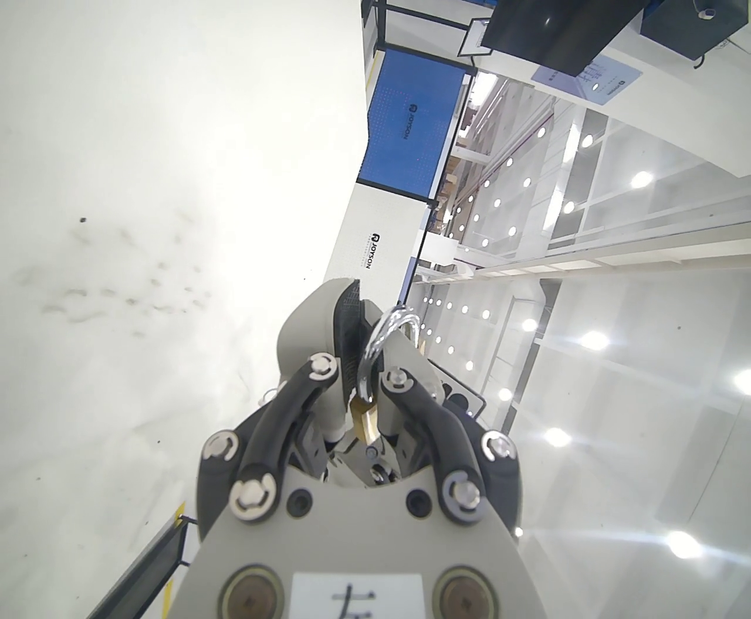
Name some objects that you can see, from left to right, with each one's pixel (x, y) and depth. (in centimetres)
1. blue partition panel: [413, 104]; 302.0 cm
2. black monitor: [564, 36]; 177.1 cm

